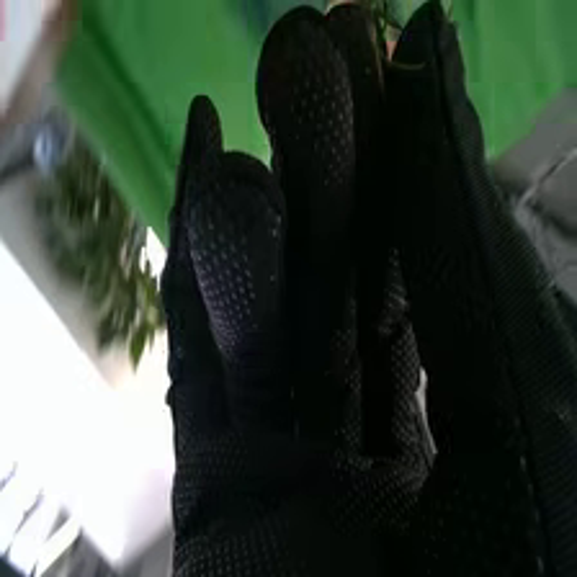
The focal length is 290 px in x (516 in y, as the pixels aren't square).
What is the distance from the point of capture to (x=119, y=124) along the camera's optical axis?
4.209 ft

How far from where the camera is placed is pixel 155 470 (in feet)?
9.113

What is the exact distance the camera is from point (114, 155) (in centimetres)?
127.2

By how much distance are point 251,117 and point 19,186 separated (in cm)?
226.8

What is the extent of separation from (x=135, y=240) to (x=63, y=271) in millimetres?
580

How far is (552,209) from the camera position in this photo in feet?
8.289

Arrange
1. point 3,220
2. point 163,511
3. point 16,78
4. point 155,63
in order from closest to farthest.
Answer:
1. point 16,78
2. point 155,63
3. point 3,220
4. point 163,511

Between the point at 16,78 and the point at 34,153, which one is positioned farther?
the point at 34,153

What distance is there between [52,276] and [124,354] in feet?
2.185

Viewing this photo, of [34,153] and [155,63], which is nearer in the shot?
[155,63]

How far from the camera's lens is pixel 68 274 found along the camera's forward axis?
2496 mm

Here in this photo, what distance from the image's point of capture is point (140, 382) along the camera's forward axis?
2.790 metres

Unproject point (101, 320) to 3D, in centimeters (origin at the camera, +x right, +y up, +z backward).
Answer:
(-172.5, -17.4, -263.0)

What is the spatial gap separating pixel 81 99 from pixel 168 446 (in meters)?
2.162

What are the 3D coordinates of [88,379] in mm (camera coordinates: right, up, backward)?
(-1744, -452, -2487)

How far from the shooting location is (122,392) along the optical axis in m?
2.621

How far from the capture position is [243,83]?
49.91 inches

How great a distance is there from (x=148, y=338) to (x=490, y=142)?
2906 mm

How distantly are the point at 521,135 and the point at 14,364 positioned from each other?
3.625 m

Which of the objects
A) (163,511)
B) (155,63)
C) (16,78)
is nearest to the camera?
(16,78)

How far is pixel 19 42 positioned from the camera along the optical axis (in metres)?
0.319

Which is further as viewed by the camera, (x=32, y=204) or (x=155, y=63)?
(x=32, y=204)

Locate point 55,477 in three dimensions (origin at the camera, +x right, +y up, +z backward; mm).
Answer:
(-2182, -995, -2668)
